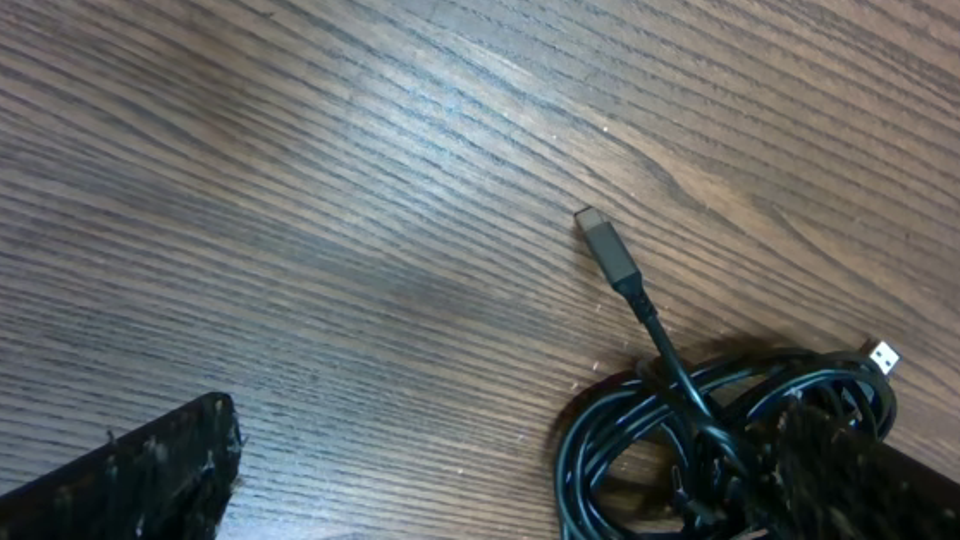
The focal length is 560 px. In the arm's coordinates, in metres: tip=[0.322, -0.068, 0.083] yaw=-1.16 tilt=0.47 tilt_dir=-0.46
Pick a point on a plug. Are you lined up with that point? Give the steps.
Plug: pixel (599, 243)
Going straight down, the gripper lands at: (411, 292)
Offset right in the picture ≈ 0.067 m
Offset up in the picture ≈ 0.012 m
Picture right, in the arm's axes = (cos(yaw), sin(yaw)) = (cos(-1.16), sin(-1.16)) = (0.399, -0.917)
Picture up, in the arm's axes = (-sin(yaw), cos(yaw)) = (0.917, 0.399)
Move = offset right × picture right + offset up × picture up = 0.067 × (0.399, -0.917) + 0.012 × (0.917, 0.399) = (0.038, -0.057) m
Goal = tip + move = (0.322, -0.068) + (0.038, -0.057) = (0.360, -0.125) m
Length of the move = √(0.038² + (-0.057)²) = 0.069 m
Lined up (within 0.02 m)? 0.069 ≥ 0.02, so no
